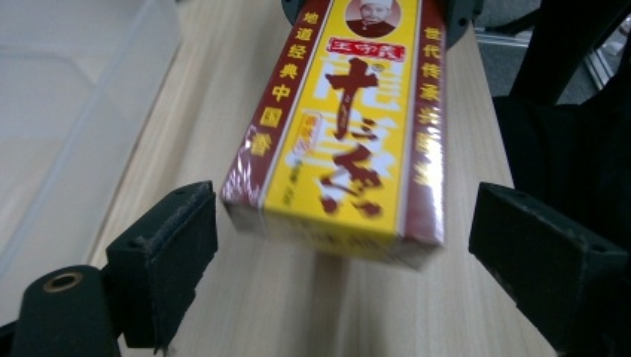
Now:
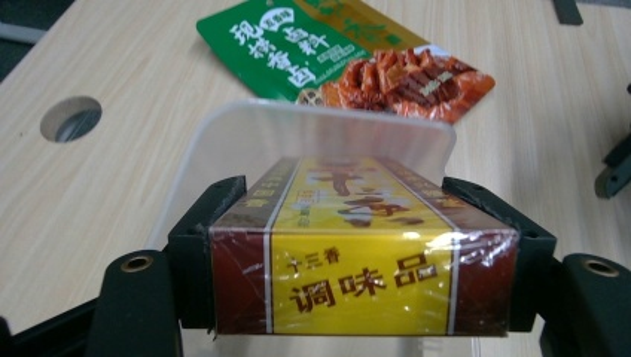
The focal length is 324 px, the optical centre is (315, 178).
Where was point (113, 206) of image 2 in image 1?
out of view
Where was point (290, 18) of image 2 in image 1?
out of view
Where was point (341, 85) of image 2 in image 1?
out of view
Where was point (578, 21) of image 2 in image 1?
out of view
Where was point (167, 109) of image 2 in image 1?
out of view
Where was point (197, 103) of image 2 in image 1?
out of view
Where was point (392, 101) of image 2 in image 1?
out of view
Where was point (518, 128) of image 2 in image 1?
out of view
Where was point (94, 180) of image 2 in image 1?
out of view
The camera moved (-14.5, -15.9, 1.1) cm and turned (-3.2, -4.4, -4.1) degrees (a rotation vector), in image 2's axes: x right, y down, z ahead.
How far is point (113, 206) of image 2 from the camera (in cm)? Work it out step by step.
In image 1: out of view, so can't triangulate
Depth by eye ≈ 23.6 cm
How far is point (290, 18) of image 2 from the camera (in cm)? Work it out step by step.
In image 1: out of view, so can't triangulate
Depth by eye ≈ 31.9 cm
